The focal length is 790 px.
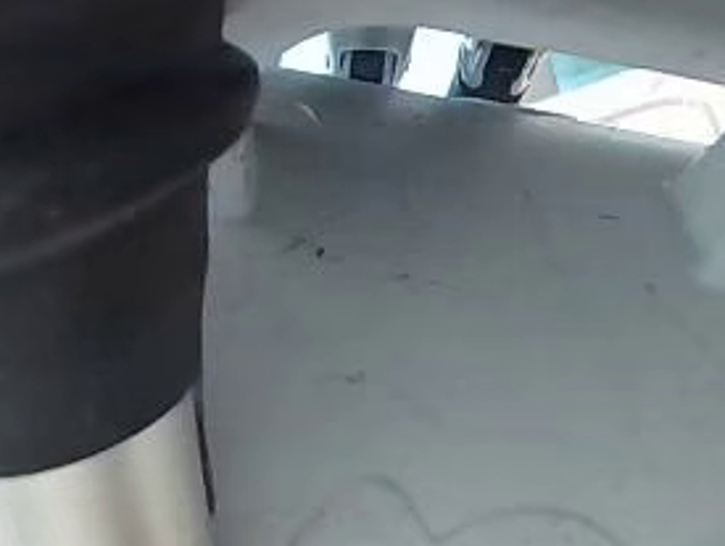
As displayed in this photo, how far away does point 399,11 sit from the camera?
71 mm

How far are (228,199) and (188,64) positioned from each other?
0.032 metres

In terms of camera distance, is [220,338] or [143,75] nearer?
[143,75]

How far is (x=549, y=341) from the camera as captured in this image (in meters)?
0.102

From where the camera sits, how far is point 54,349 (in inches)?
2.29

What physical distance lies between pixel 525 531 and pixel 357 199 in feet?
0.144

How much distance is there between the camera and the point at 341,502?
3.58 inches

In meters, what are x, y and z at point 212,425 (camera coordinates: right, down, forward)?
(-0.016, 0.017, 0.086)

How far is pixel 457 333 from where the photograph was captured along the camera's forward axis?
0.098 meters

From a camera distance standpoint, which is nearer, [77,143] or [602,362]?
[77,143]

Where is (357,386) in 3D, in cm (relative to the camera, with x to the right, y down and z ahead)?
(-0.1, 1.3, 9.3)

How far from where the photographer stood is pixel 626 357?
0.347 ft

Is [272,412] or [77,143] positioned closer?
[77,143]

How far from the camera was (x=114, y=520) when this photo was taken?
0.221 ft

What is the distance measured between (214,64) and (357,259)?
0.130 feet

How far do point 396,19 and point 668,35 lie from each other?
0.026 meters

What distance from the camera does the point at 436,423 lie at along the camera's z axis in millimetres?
96

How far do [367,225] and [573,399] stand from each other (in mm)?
32

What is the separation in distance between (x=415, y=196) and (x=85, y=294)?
0.052 m

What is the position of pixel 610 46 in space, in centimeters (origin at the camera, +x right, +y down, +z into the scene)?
(2.3, -2.1, 8.2)

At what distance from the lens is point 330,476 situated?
0.091 metres
